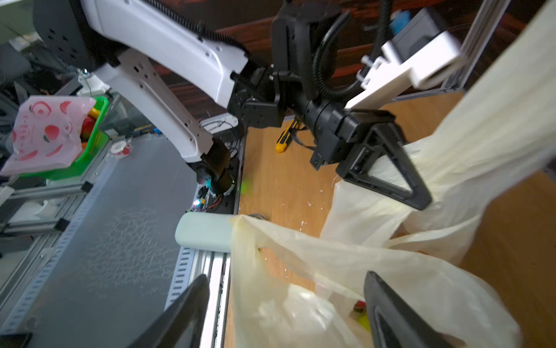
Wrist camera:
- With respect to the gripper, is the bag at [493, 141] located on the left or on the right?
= right
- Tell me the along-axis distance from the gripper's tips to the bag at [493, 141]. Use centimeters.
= 5.2
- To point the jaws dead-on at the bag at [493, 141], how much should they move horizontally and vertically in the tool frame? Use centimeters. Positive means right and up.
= 13.1, 4.9
